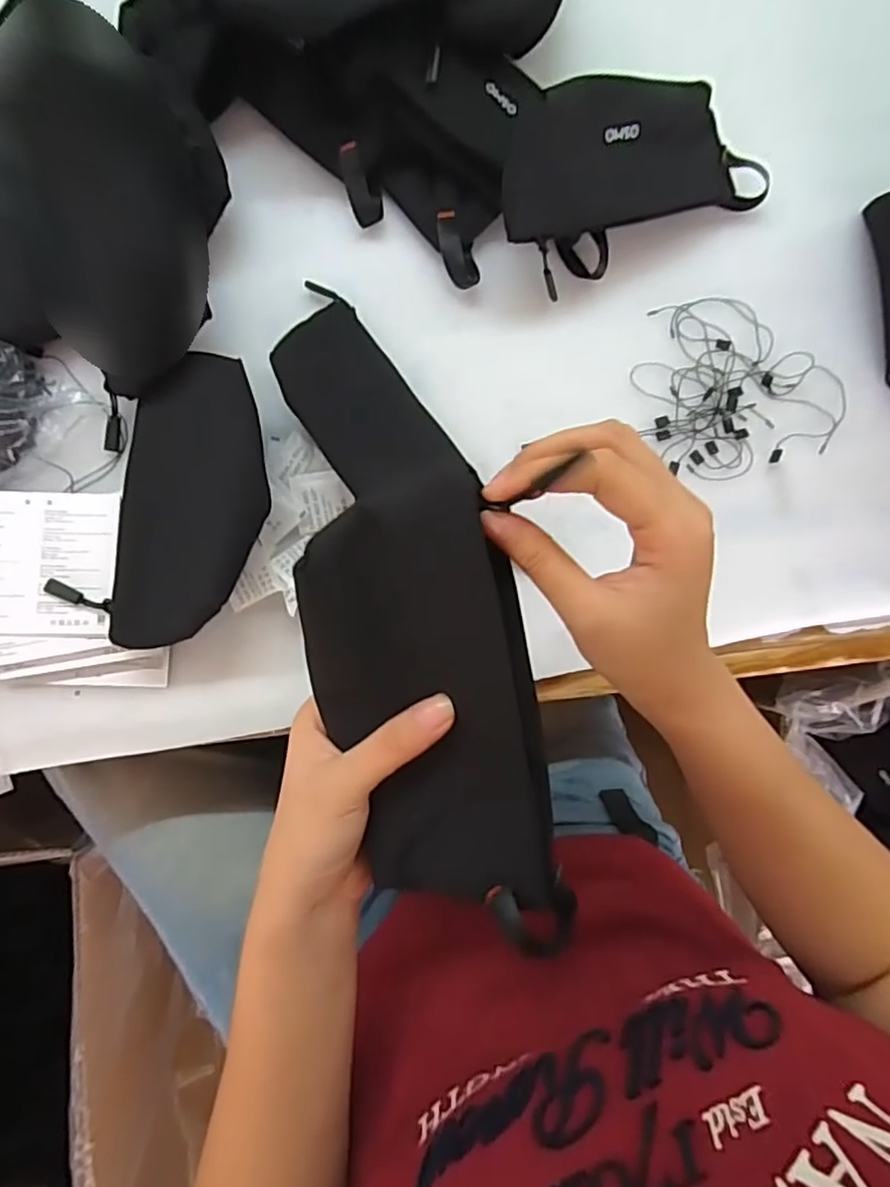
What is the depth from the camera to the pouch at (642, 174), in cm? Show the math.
Edge pixels: (503, 216), (715, 118)
Physical span across the line of sight ≈ 16.7 cm
Span in the image = √((715 − 503)² + (216 − 118)²) = 234 px
Focal length ≈ 620 px
Distance from the camera = focal length × physical span / span in the image = 620 × 16.7 / 234 = 44.2 cm
